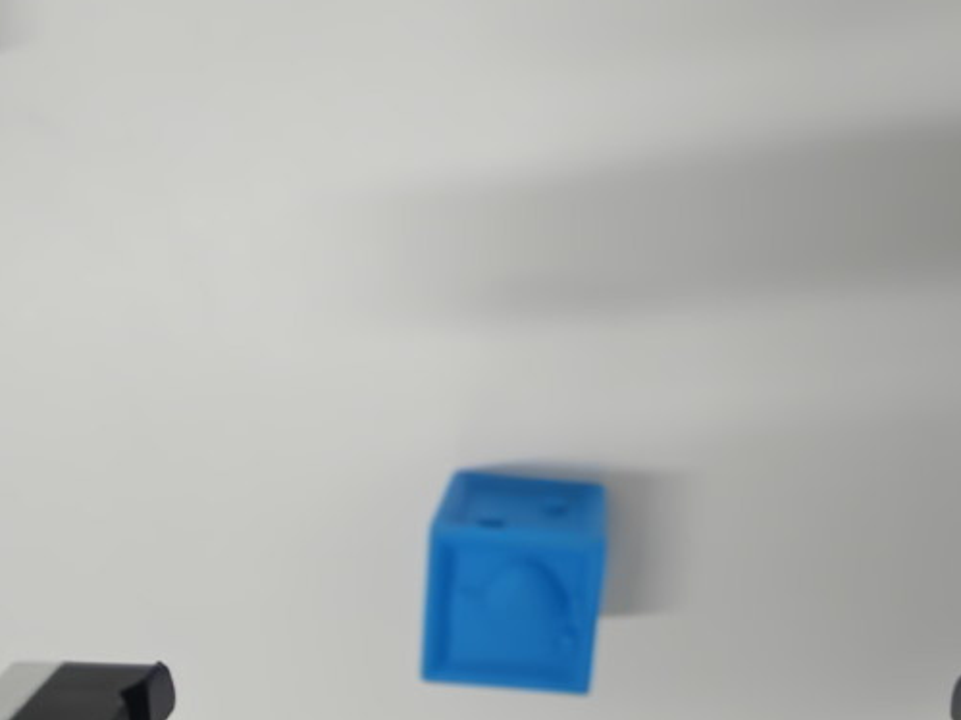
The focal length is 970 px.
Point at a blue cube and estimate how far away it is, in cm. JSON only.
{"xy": [519, 541], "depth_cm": 29.2}
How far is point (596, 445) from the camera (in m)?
0.34
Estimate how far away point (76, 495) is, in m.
0.34
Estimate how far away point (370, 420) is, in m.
0.33
